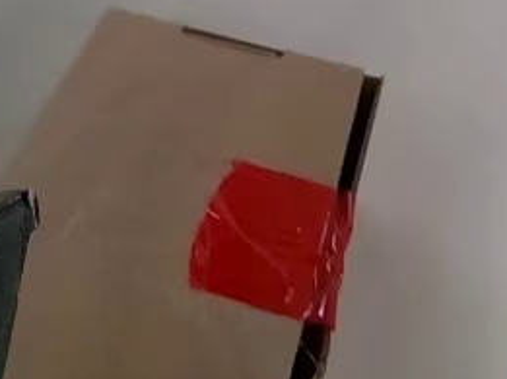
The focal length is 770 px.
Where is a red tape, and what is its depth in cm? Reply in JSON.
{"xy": [270, 241], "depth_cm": 19.7}
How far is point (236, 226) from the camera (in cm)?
20.0
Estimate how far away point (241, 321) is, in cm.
18.2
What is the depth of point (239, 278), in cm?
19.0
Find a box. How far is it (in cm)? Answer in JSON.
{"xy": [193, 158], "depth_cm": 21.5}
